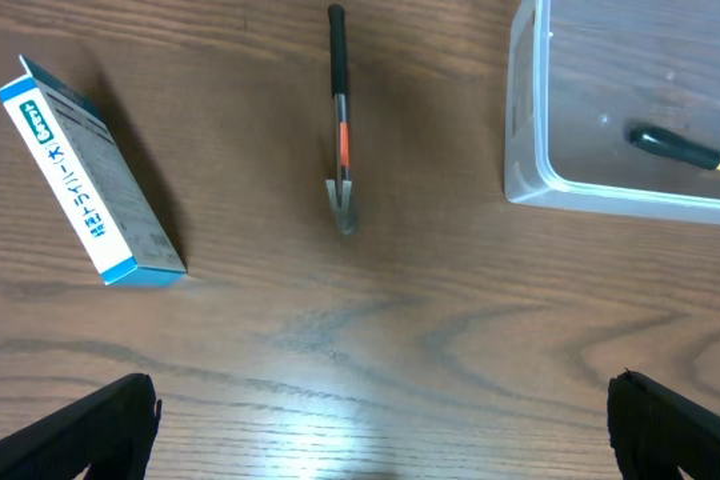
Q1. In the picture, would the yellow-and-black screwdriver at column 652, row 139 be moved right or left to get to the blue-and-white box at column 56, row 119?
A1. left

Q2. As seen in this image, should the gripper go down or up to get clear of the blue-and-white box at column 56, row 119?
A2. down

Q3. If we drive the gripper forward 0.12 metres, do the fingertips go past the point where they'd be even with the blue-and-white box at column 56, row 119? Write 1 for yes and 0 for no.
A3. 0

